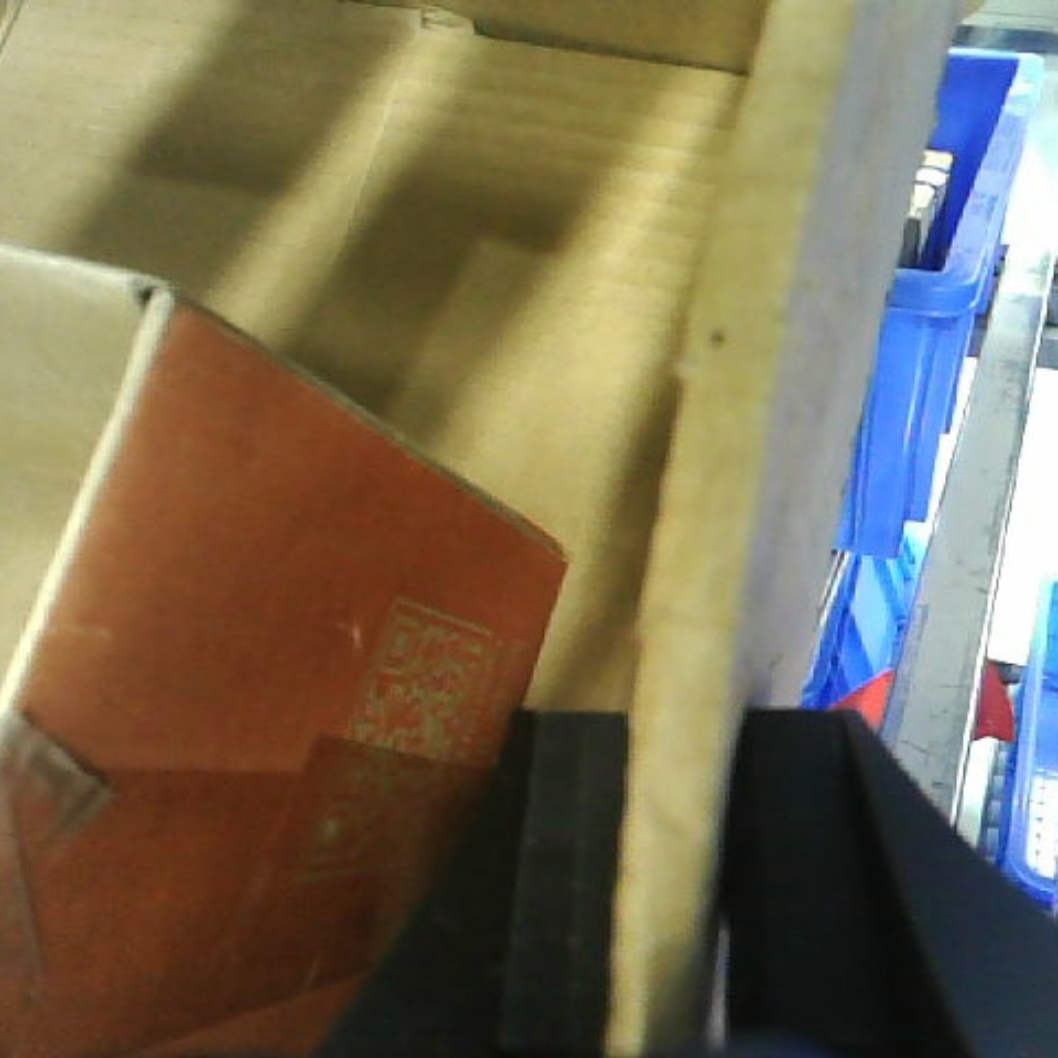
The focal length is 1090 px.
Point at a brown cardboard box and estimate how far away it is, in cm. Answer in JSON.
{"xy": [265, 629], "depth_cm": 13.1}
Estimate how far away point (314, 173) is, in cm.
31.0
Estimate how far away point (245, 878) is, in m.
0.139
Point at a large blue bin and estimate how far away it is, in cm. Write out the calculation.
Location: (988, 89)
Opposite edges: (875, 554), (1000, 54)
Apparent span = sqrt((1000 - 875)^2 + (554 - 54)^2) = 515 px
Real span: about 39.3 cm
Distance from the camera = focal length * real span / apparent span = 1090 * 39.3 / 515 = 83.2 cm
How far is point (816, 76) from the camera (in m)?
0.078
